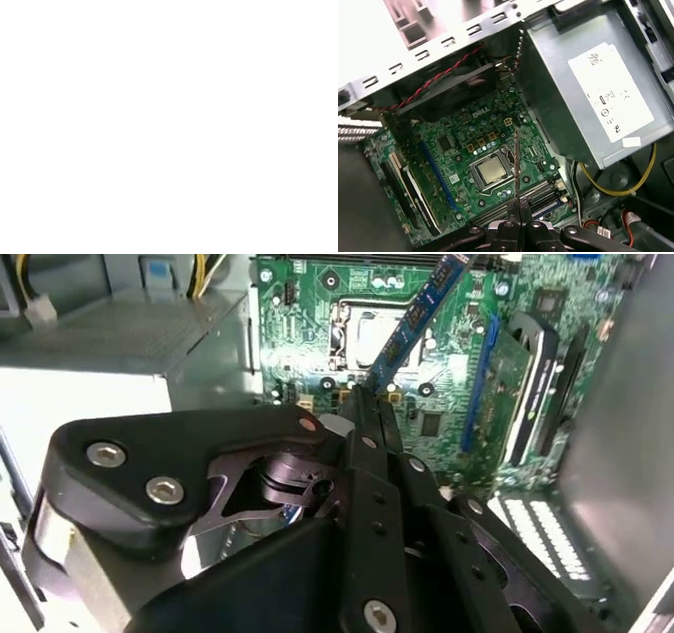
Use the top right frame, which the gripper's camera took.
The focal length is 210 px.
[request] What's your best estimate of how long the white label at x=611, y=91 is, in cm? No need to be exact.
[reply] It's 8 cm long.
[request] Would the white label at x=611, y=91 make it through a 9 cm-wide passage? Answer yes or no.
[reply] Yes
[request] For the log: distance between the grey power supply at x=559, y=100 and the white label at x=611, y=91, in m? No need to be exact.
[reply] 0.04 m
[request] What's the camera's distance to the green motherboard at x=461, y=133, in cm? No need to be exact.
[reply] The camera is 31 cm from the green motherboard at x=461, y=133.
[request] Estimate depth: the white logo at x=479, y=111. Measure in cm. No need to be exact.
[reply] It's about 32 cm away.
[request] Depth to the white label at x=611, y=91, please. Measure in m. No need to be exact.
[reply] 0.18 m from the camera.
